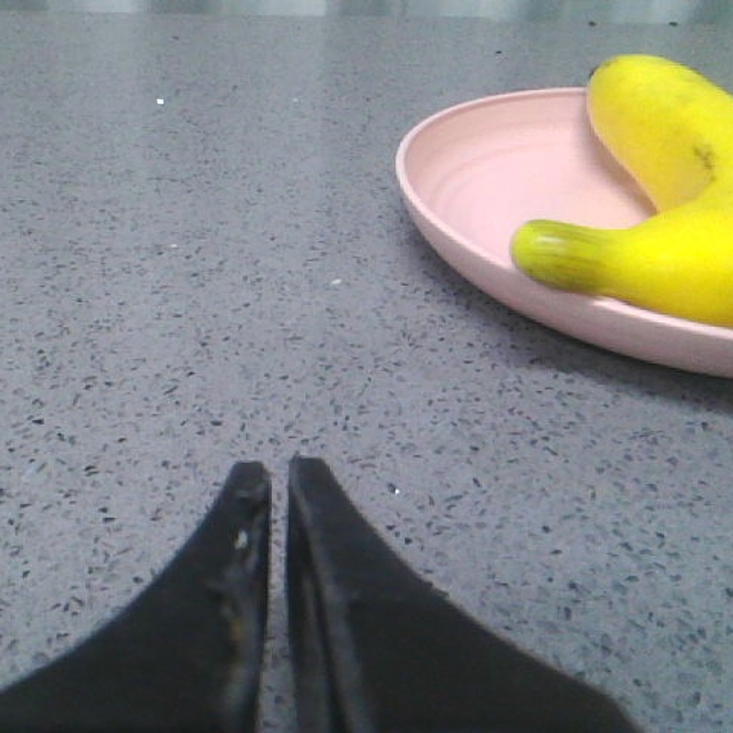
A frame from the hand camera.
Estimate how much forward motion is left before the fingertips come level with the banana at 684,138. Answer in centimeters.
16.5 centimeters
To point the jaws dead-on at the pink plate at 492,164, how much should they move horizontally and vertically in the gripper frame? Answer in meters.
Right by 0.095 meters, then up by 0.028 meters
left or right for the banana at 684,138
Right
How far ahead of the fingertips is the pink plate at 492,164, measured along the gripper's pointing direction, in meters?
0.228 meters
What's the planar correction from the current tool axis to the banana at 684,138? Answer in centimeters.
Right by 14.0 centimeters, then up by 4.4 centimeters
